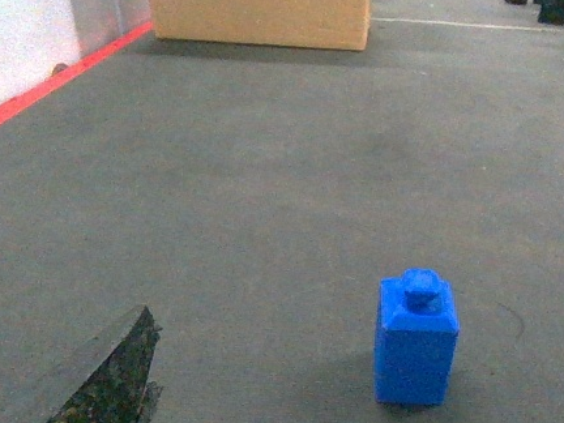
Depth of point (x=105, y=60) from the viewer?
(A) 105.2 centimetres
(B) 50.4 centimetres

(A) 105.2 centimetres

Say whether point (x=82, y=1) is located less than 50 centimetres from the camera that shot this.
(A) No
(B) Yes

(A) No

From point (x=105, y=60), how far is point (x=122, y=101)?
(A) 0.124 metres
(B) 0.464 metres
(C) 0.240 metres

(C) 0.240 metres

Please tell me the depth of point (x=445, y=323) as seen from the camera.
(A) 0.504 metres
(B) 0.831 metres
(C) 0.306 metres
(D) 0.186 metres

(C) 0.306 metres

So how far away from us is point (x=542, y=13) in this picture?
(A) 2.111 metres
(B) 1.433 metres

(B) 1.433 metres

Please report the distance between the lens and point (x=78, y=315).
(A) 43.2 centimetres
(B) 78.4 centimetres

(A) 43.2 centimetres

